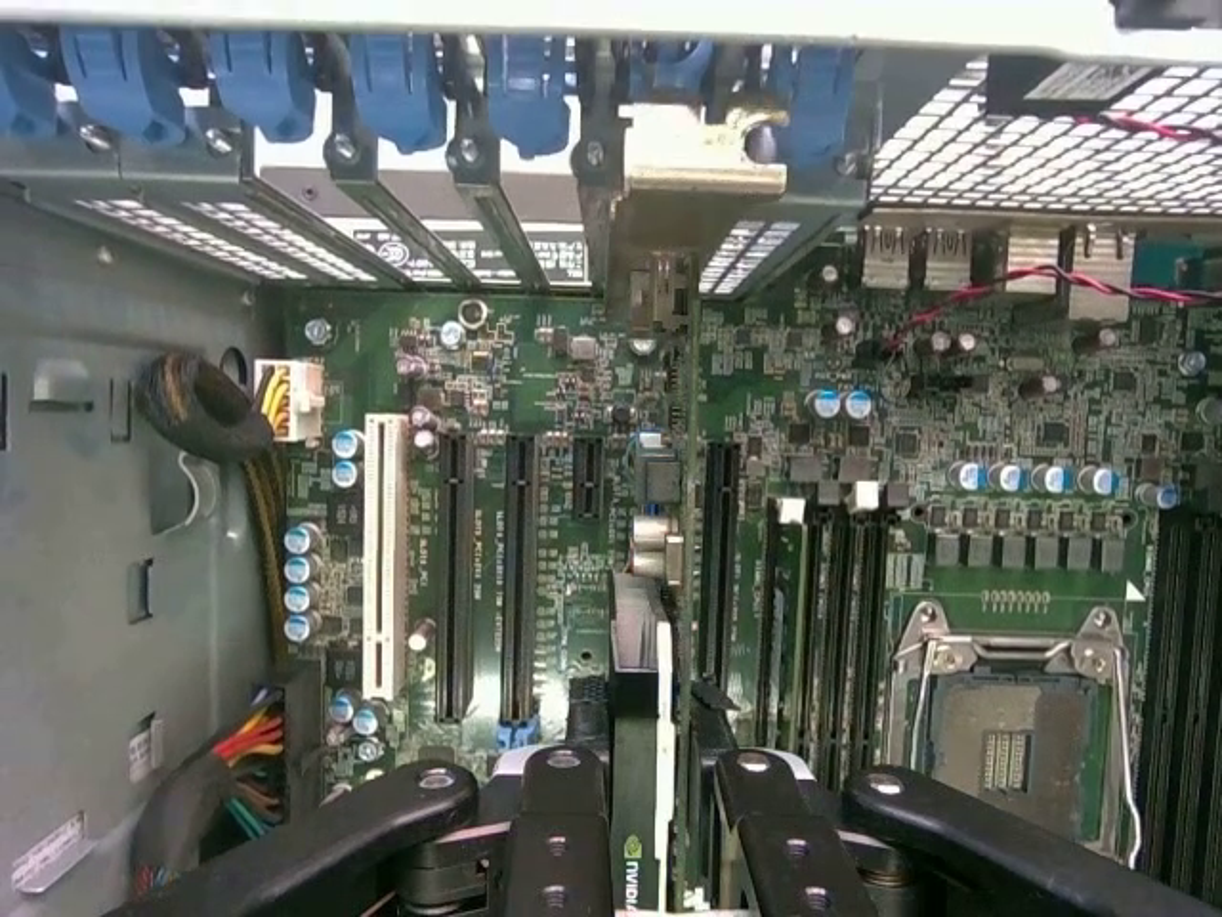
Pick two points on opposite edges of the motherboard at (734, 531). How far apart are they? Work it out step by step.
True size: about 27.3 cm
Edge pixels: (288, 491), (1153, 569)
Size in pixels = sqrt((1153 - 288)^2 + (569 - 491)^2) = 869 px
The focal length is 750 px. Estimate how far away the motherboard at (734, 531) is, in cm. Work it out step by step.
Distance = focal length * true size / size in pixels = 750 * 27.3 / 869 = 23.6 cm
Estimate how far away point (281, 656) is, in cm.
23.4
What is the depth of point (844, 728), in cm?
23.7
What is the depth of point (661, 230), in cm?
13.7
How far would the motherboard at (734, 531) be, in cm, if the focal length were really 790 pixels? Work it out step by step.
Distance = focal length * true size / size in pixels = 790 * 27.3 / 869 = 24.8 cm
